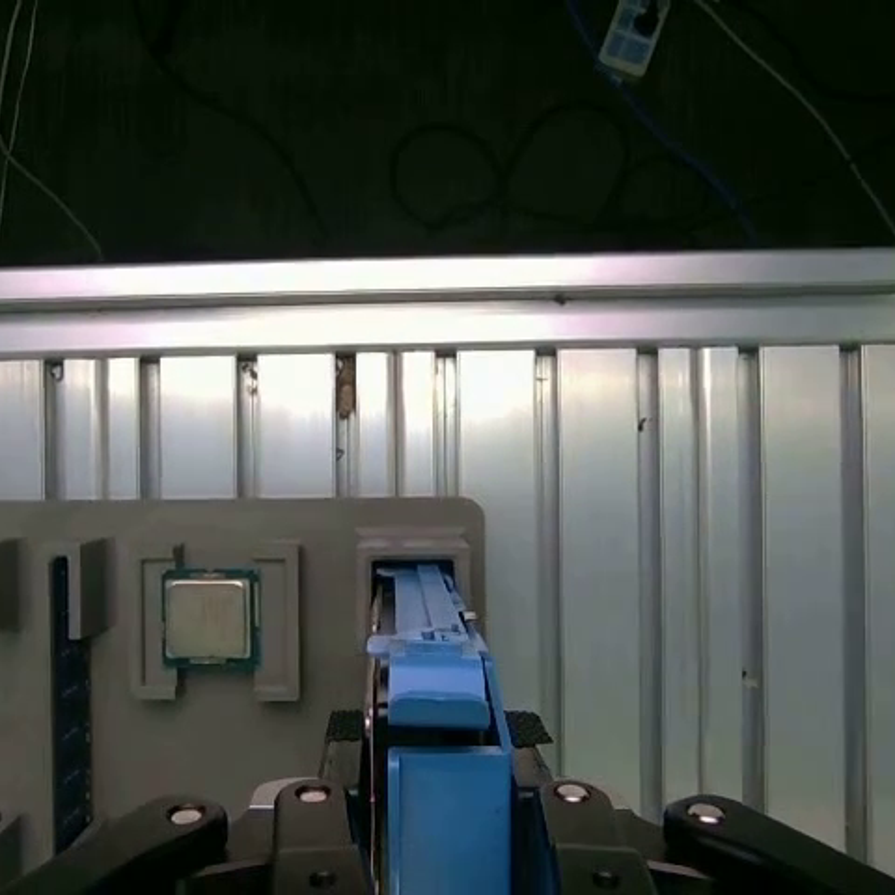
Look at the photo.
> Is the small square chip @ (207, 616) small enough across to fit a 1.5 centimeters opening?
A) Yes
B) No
B)
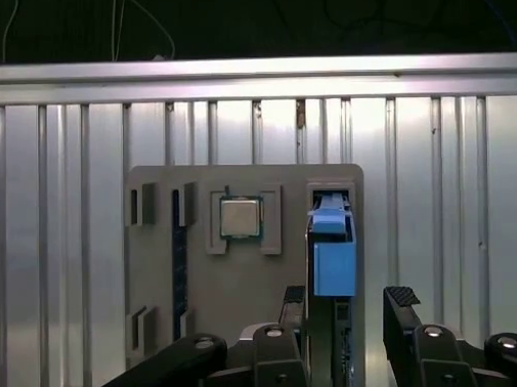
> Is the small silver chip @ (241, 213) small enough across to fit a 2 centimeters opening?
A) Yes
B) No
B)
